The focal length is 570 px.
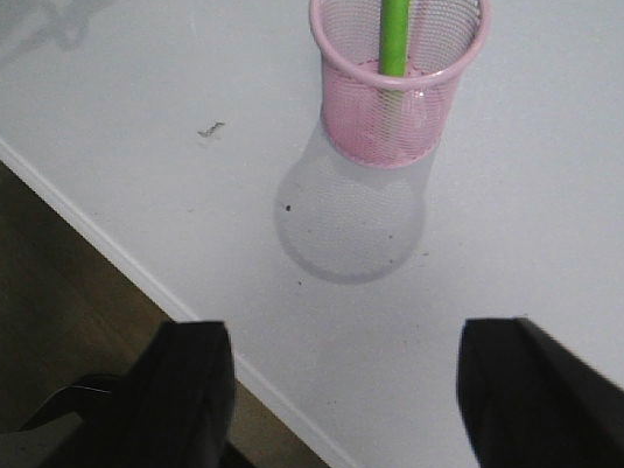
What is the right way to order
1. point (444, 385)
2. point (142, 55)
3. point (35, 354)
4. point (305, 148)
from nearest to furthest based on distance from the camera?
point (444, 385) → point (305, 148) → point (142, 55) → point (35, 354)

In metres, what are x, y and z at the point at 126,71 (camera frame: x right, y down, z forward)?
(-0.126, -0.111, 0.394)

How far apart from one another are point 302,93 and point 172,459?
1.081ft

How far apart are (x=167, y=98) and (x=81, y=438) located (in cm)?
33.2

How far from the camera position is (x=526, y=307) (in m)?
0.328

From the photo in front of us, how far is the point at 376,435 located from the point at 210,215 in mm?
159

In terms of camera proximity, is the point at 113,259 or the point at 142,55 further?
the point at 142,55

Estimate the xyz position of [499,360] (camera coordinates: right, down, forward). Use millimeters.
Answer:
(32, 21, 97)

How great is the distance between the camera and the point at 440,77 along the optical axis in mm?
266

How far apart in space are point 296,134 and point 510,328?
284mm

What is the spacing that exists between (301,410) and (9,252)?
3.319ft

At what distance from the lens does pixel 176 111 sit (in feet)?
1.254

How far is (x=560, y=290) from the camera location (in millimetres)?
331

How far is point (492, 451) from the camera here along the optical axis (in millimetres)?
91

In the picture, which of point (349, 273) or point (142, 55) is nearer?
point (349, 273)

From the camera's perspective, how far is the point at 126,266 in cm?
34.9

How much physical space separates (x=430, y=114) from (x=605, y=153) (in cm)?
13.1

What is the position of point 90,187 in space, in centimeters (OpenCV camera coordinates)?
(-13.9, -2.9, 36.6)

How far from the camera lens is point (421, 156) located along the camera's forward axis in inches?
14.22

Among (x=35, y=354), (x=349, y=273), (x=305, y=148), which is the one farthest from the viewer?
(x=35, y=354)

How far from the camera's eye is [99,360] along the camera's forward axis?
3.500ft

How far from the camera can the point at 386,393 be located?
31.6cm
